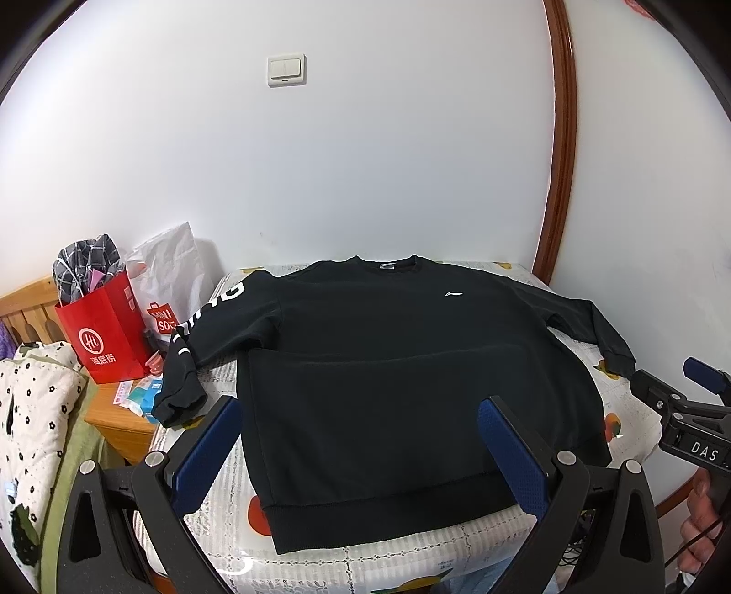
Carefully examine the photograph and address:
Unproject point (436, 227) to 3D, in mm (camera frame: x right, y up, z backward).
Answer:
(202, 234, -707)

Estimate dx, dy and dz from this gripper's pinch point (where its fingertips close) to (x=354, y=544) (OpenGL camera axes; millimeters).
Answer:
(-5, -182, -69)

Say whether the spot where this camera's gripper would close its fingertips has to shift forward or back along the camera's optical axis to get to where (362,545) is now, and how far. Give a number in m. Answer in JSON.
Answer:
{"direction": "forward", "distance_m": 0.068}

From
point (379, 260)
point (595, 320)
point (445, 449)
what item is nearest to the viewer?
point (445, 449)

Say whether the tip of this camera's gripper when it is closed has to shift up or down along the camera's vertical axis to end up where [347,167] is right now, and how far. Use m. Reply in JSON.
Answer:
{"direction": "up", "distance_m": 0.376}

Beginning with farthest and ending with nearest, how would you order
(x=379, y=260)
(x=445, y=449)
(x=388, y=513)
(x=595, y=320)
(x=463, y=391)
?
1. (x=379, y=260)
2. (x=595, y=320)
3. (x=463, y=391)
4. (x=445, y=449)
5. (x=388, y=513)

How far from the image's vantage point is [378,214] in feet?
2.190

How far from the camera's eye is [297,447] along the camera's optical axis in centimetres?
29.6

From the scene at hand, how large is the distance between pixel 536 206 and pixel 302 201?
680 millimetres

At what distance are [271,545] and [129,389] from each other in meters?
0.611

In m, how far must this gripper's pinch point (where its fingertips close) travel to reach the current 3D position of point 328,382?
0.262

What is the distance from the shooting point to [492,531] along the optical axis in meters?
0.196

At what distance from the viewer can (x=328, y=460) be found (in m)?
0.282

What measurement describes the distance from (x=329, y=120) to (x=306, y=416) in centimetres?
59.0

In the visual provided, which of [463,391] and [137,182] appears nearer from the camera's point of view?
[463,391]

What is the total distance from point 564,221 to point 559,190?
9.3 centimetres

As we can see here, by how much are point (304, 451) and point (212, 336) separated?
0.275 meters

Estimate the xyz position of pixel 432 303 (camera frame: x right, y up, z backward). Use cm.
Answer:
(14.8, 2.4, -56.5)

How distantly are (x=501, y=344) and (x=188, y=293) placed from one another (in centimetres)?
69.0

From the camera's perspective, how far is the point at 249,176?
21.84 inches

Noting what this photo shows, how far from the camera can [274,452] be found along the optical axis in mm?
287

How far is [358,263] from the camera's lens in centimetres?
67.8

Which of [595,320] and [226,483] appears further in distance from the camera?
[595,320]

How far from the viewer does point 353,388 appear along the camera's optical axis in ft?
1.229

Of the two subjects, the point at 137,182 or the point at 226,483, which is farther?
the point at 137,182

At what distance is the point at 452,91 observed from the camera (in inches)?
19.33

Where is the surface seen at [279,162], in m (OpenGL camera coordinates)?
(-0.183, 0.346, -0.552)
